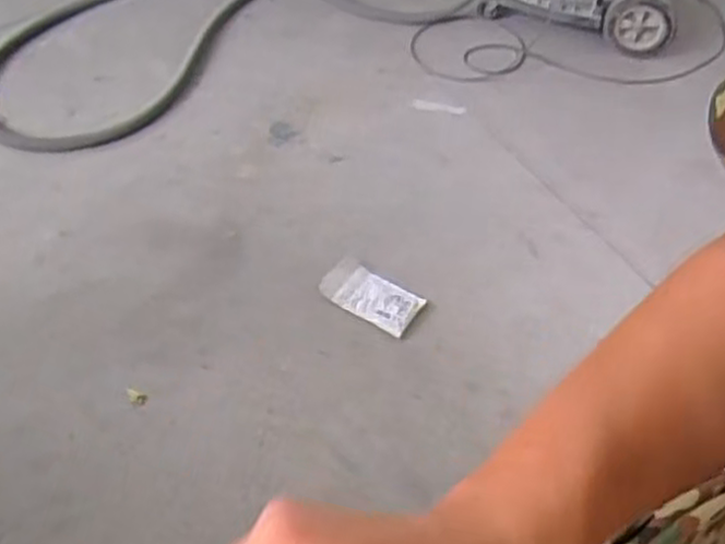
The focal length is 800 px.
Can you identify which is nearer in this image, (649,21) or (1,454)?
(1,454)

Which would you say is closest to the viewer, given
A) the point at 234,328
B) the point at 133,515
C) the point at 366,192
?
the point at 133,515

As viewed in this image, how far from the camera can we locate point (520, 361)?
158.0cm

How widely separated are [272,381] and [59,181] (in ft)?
2.471

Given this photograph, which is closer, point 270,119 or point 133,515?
point 133,515

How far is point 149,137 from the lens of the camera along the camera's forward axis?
1.969 metres

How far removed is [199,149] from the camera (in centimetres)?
192.3

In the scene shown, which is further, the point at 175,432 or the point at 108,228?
the point at 108,228

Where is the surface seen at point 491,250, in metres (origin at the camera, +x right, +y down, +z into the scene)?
(0.287, -0.047, 1.770)

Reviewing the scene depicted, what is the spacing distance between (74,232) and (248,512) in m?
0.764

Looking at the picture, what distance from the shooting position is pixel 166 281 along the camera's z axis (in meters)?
1.680

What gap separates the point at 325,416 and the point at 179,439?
27.1cm

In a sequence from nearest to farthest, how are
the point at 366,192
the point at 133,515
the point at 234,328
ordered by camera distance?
the point at 133,515 → the point at 234,328 → the point at 366,192

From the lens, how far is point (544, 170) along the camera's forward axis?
1.898 meters

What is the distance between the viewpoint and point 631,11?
6.855 ft

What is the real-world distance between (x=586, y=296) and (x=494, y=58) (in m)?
0.781

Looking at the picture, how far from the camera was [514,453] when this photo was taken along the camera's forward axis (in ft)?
1.025

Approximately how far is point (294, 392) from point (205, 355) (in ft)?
0.645

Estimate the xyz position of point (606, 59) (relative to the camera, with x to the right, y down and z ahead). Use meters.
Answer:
(0.645, -0.560, 2.123)

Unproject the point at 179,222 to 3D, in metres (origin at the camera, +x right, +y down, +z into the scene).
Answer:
(-0.405, -0.110, 1.782)

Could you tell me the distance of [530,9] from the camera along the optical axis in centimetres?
214.5

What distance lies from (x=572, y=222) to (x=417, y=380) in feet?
1.821

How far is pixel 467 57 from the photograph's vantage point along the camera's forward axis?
2174mm
